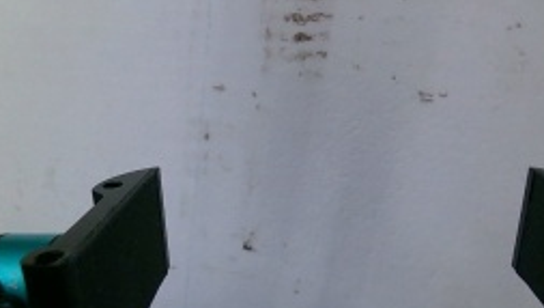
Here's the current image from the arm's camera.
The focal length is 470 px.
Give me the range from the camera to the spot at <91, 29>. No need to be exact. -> 32 centimetres
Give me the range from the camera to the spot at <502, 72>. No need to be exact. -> 25 centimetres
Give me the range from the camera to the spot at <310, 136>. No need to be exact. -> 29 centimetres
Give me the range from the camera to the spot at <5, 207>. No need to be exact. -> 36 centimetres
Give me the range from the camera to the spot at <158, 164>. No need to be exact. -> 32 centimetres
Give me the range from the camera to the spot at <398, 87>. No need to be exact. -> 27 centimetres
